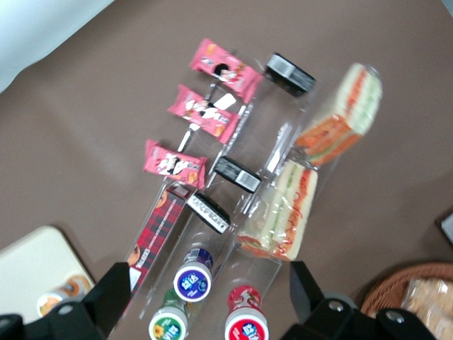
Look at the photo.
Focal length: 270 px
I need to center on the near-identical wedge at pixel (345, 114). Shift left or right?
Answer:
right
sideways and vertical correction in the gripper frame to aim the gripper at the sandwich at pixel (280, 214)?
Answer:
0.071 m right, then 0.022 m down
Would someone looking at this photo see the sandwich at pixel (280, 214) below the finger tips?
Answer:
no
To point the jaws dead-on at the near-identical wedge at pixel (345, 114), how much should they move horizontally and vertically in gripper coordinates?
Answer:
0.147 m right, then 0.098 m up
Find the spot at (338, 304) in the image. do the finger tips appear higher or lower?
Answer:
higher
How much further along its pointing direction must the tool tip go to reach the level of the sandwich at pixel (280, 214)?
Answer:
0.175 m
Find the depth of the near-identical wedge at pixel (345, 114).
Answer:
0.326 m
